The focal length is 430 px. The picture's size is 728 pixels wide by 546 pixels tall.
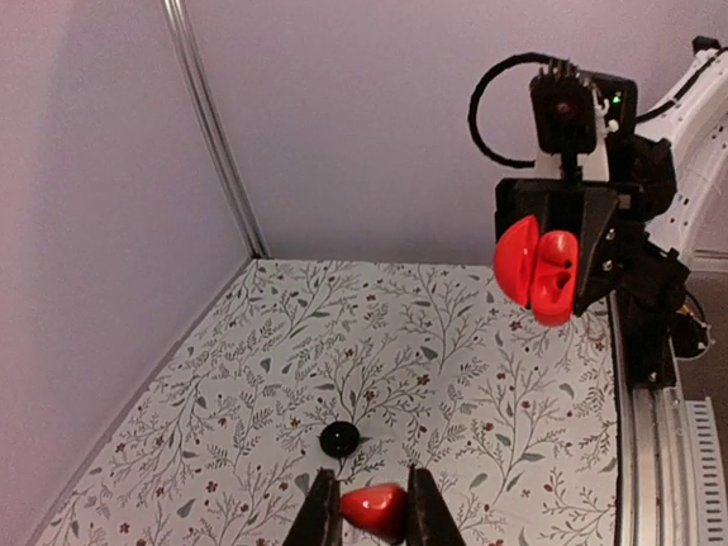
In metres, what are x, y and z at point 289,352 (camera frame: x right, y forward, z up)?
(-0.117, 0.664, -0.125)

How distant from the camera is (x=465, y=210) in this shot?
755 mm

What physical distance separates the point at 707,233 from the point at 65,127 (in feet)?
3.519

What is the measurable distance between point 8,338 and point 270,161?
581 mm

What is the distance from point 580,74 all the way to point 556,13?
43.9 cm

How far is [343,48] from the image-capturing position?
649 millimetres

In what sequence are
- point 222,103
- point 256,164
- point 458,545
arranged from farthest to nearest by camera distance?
1. point 256,164
2. point 222,103
3. point 458,545

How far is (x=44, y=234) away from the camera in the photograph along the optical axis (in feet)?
1.669

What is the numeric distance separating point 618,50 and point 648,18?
2.80 inches

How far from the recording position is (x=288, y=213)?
2.954ft

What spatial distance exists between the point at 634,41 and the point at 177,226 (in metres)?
0.835

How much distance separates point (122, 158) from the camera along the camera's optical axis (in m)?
0.631

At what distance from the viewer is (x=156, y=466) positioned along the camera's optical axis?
0.520 meters

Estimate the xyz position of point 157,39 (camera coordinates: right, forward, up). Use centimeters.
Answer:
(-38.6, 66.2, 43.1)

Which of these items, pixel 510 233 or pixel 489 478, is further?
pixel 489 478

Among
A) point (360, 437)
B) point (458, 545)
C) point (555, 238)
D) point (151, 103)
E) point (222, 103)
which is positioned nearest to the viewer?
point (458, 545)

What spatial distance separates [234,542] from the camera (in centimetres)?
41.6

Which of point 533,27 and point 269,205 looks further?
point 269,205

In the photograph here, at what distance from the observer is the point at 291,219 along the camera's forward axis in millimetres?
909

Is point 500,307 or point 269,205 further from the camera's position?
point 269,205

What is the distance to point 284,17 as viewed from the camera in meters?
0.644

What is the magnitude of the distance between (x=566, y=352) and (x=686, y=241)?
22.2 centimetres

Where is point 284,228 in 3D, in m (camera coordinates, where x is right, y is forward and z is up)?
(-0.174, 0.931, 0.097)
